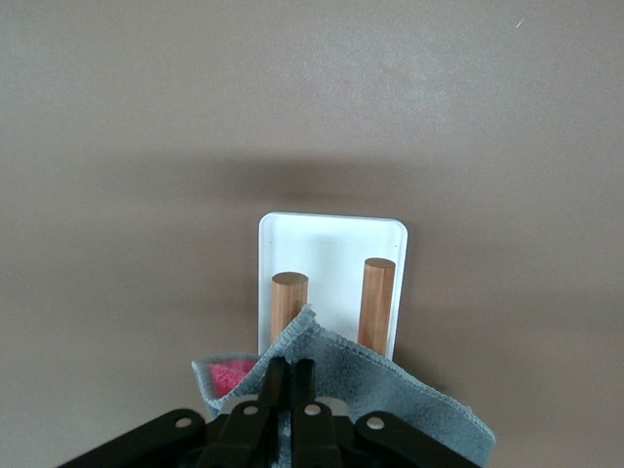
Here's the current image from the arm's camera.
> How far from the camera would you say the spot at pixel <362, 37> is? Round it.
It's about 24 centimetres away.
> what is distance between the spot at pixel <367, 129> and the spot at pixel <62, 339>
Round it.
Best guess: 30 centimetres.
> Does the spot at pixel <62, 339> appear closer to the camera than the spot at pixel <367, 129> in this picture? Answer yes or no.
No.
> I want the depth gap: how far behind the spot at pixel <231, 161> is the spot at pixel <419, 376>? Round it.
Close to 4 centimetres.
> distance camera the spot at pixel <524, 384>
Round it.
Roughly 30 centimetres.
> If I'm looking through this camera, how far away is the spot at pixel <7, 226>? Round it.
I'd say 29 centimetres.
